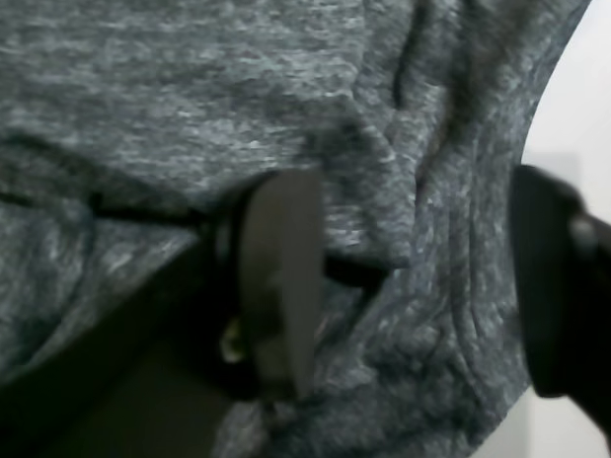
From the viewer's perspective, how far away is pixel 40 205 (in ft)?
0.487

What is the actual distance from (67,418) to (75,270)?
3.58 inches

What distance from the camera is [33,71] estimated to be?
0.474ft

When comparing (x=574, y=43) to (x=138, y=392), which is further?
(x=574, y=43)

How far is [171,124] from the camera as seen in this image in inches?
5.55

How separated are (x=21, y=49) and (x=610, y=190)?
18.9 centimetres

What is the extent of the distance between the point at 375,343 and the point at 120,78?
100 mm

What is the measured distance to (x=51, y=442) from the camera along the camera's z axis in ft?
0.196

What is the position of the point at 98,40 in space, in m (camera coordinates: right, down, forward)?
(-0.050, -0.047, 0.144)

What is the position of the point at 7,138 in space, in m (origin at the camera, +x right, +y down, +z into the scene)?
(-0.069, -0.022, 0.145)

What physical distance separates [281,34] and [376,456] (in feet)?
0.425

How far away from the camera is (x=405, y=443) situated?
0.543 ft

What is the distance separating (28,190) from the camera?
0.488 ft

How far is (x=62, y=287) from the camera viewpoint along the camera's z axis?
0.482ft

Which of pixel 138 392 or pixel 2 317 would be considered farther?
pixel 2 317

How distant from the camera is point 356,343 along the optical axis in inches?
6.43

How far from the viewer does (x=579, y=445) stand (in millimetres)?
196

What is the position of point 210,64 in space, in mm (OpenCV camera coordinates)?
(-23, -41, 142)

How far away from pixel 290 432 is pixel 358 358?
3.2cm

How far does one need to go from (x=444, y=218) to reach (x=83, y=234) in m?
0.097
